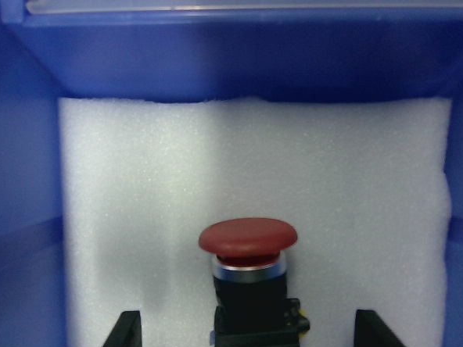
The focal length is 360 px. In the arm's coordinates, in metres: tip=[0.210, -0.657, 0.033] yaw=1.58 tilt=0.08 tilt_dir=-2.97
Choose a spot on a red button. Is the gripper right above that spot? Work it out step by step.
Red button: pixel (249, 241)
Spot straight below the gripper: (251, 319)
Gap right in the image: about -0.002 m
Gap up in the image: about 0.040 m
Image right, in the arm's axes = (cos(yaw), sin(yaw)) = (cos(1.58), sin(1.58)) = (-0.009, 1.000)
Image up, in the arm's axes = (-sin(yaw), cos(yaw)) = (-1.000, -0.009)
Move = gap right * image right + gap up * image up = -0.002 * (-0.009, 1.000) + 0.040 * (-1.000, -0.009) = (-0.040, -0.002) m
Target = tip + move = (0.210, -0.657) + (-0.040, -0.002) = (0.170, -0.659) m
Length of the move = sqrt((-0.040)^2 + (-0.002)^2) = 0.040 m
Lined up (within 0.02 m)? 0.040 >= 0.02, so no
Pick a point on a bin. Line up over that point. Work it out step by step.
Bin: pixel (303, 51)
Spot straight below the gripper: (251, 319)
Gap right in the image: about 0.020 m
Gap up in the image: about 0.110 m
Image right, in the arm's axes = (cos(yaw), sin(yaw)) = (cos(1.58), sin(1.58)) = (-0.009, 1.000)
Image up, in the arm's axes = (-sin(yaw), cos(yaw)) = (-1.000, -0.009)
Move = gap right * image right + gap up * image up = 0.020 * (-0.009, 1.000) + 0.110 * (-1.000, -0.009) = (-0.110, 0.019) m
Target = tip + move = (0.210, -0.657) + (-0.110, 0.019) = (0.100, -0.638) m
Length of the move = sqrt((-0.110)^2 + 0.019^2) = 0.112 m
Lined up to begin with (within 0.02 m)? 0.112 >= 0.02, so no
